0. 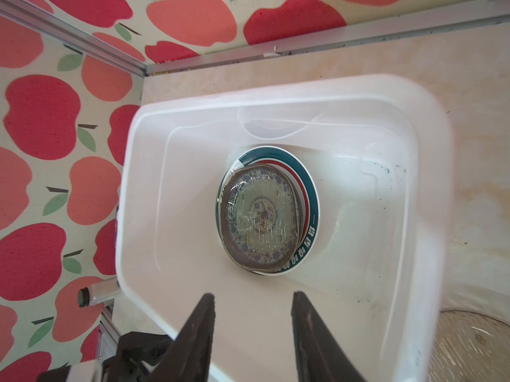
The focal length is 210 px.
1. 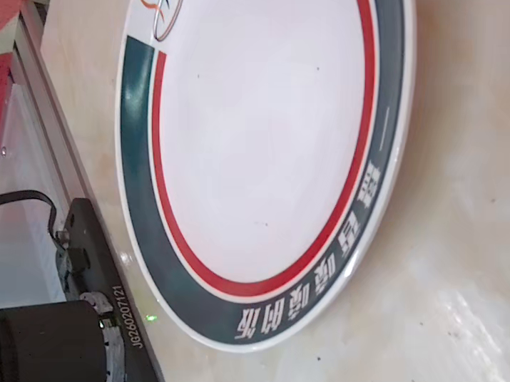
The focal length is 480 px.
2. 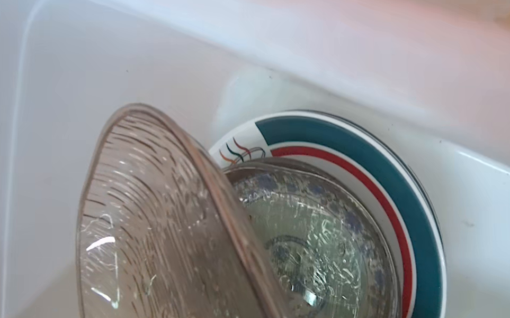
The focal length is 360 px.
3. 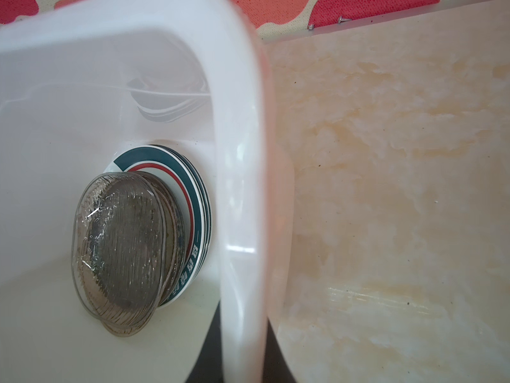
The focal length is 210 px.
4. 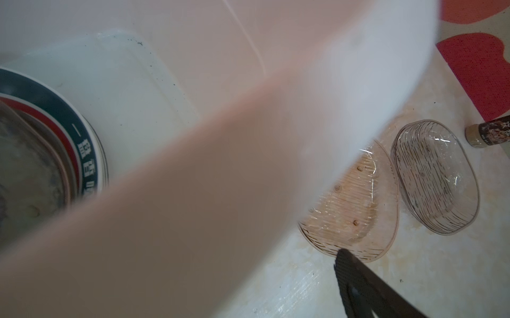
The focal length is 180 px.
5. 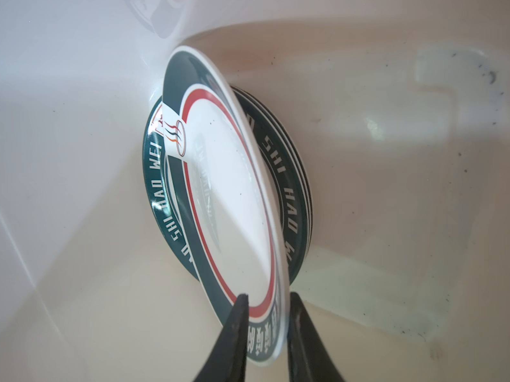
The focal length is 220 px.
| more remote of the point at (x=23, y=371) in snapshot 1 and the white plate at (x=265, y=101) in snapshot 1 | point at (x=23, y=371) in snapshot 1 |
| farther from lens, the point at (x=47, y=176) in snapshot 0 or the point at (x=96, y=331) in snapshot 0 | point at (x=96, y=331) in snapshot 0 |
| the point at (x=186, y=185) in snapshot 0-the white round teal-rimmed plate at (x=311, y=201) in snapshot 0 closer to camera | white round teal-rimmed plate at (x=311, y=201) in snapshot 0 |
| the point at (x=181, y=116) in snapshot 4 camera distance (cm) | 19 |
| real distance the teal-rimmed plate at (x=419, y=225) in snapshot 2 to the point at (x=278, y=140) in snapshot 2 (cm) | 9 |
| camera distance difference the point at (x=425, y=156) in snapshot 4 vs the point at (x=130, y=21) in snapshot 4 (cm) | 7 |
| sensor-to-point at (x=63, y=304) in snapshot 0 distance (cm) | 62 |
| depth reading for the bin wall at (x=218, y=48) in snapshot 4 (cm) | 23 |
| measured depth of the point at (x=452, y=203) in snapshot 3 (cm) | 23 |
